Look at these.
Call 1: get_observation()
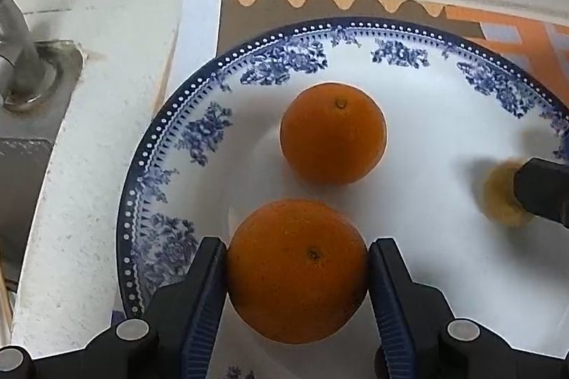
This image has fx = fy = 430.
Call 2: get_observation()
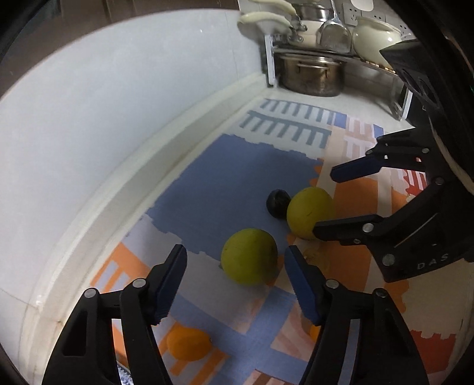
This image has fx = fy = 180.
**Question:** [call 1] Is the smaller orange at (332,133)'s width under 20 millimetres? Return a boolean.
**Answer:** False

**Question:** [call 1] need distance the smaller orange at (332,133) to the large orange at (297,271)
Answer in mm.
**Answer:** roughly 61 millimetres

